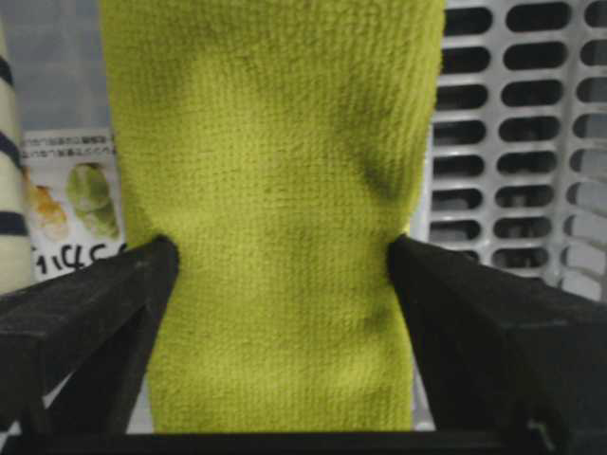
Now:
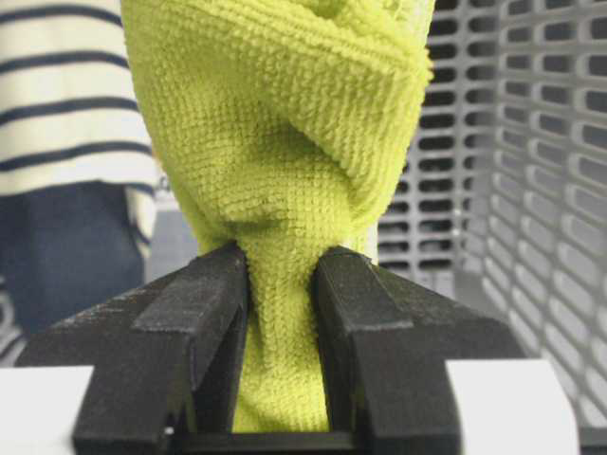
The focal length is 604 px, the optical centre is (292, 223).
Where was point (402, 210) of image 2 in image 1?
[477, 231]
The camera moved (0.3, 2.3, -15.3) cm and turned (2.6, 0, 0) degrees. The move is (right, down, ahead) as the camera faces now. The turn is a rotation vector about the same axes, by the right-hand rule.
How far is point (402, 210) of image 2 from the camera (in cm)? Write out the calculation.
Same point in image 1: (477, 231)
Lens distortion: small
Without the rotation = (477, 231) rotated by (-2.6, 0, 0) degrees = (477, 258)
Parallax in x = 477 - 402 = 75 px
Pixels from centre = 477 - 292 = 185 px
Depth = (focal length * move right - pixels from centre * move ahead) / parallax = (604 * 0.3 - 185 * (-15.3)) / 75 = (181.2 - (-2830.5)) / 75 = 3011.7 / 75 = 40.2 cm
